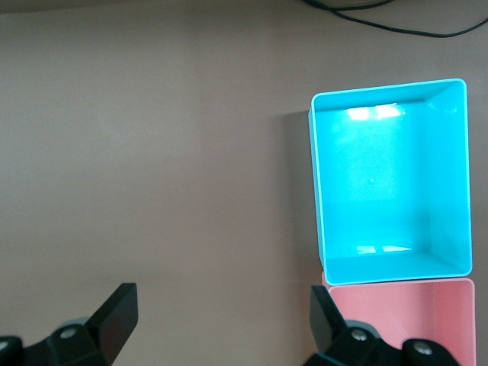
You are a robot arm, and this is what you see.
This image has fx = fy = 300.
Please report the distance between the lens and the blue bin at (318, 191). [centimeters]
About 49.0 centimeters.
wrist camera vertical offset from the gripper's centerline to the blue bin at (318, 191)
[centimeters]
Up 0.9 centimeters.
do i go right to grab the blue bin at (318, 191)?
Yes.
